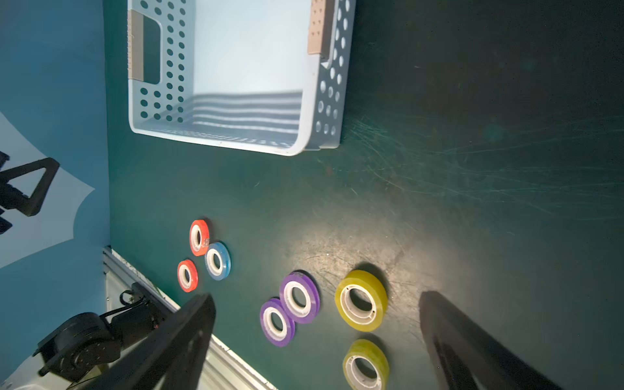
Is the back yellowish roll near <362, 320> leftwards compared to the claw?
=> no
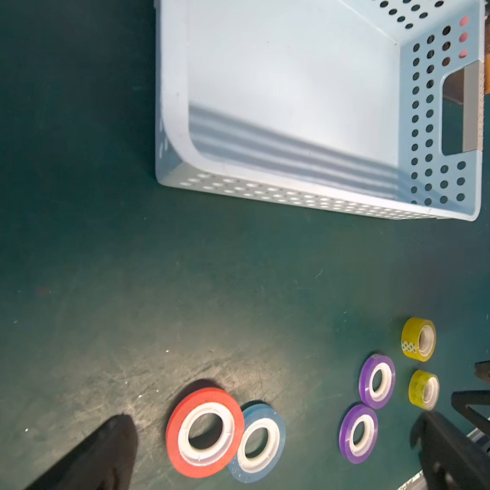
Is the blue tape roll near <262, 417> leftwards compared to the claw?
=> yes
